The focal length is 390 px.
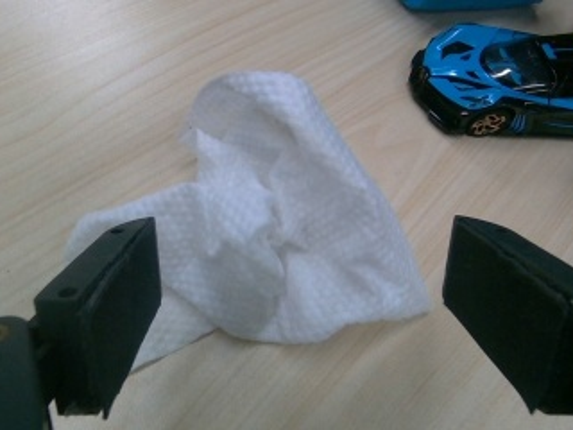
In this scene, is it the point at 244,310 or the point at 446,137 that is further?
the point at 446,137

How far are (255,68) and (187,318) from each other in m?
0.143

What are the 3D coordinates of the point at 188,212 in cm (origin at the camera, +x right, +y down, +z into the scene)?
(-3.5, -0.1, 13.8)

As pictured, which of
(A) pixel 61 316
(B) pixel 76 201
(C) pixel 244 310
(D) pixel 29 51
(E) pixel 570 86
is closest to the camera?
(A) pixel 61 316

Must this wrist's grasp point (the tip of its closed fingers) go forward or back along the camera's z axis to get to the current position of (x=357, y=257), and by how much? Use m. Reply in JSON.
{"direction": "forward", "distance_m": 0.028}

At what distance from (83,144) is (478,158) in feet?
0.672

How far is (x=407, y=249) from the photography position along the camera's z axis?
15.4 centimetres

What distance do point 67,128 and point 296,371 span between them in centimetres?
15.2

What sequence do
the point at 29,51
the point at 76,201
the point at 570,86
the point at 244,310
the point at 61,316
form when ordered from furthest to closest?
the point at 570,86 → the point at 29,51 → the point at 76,201 → the point at 244,310 → the point at 61,316

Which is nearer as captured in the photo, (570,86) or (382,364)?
(382,364)

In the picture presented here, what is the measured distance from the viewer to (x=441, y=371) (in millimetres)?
159

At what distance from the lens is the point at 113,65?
20.3 centimetres

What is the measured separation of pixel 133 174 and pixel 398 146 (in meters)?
0.137

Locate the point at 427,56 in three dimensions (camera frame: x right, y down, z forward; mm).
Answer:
(80, -91, 226)

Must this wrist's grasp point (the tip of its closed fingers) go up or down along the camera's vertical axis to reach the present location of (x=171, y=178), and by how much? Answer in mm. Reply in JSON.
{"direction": "up", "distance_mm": 25}

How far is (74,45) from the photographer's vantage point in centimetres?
20.5

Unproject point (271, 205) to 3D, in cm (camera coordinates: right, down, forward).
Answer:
(-0.5, -0.3, 13.0)

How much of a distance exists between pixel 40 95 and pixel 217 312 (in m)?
0.143

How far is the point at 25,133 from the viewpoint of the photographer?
0.572ft

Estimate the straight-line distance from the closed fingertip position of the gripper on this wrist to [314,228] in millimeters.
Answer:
36

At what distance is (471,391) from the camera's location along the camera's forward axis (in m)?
0.158

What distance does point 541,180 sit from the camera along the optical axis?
219mm

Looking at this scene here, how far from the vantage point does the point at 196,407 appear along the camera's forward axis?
0.447ft

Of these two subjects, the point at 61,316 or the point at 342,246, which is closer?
the point at 61,316

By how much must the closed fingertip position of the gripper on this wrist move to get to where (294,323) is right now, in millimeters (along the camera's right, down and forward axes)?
(0, 33, 31)

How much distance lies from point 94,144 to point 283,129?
99 millimetres

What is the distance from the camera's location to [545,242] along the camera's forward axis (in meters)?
0.199
